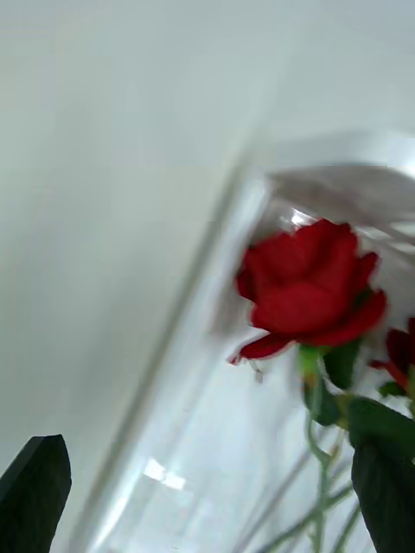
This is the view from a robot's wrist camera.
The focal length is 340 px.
What's the camera depth reading for the rose at 307,289?
20.8 centimetres.
For this image, determine the depth of point 224,178.
24.3 centimetres.
Depth of point 61,346 from the viewer?
26.4 centimetres.
What's the depth of point 39,84 in this frame?
23.2 centimetres.
Work out how far point 94,275 is from the camera's viewpoint.
25.4 centimetres.
Distance, the rose at 307,289 to point 235,238?
6.9 centimetres.
Give the depth of point 346,184 relative to the camera.
24.5 centimetres.
